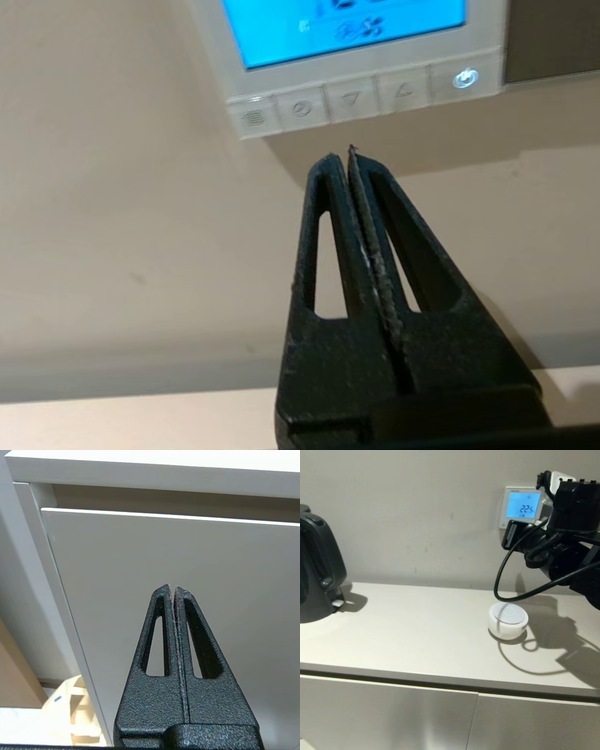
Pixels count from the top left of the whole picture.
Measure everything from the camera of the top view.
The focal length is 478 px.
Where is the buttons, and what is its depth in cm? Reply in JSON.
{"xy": [352, 98], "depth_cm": 14.7}
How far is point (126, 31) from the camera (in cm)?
15.2
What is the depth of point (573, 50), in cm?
13.4
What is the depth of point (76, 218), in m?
0.217
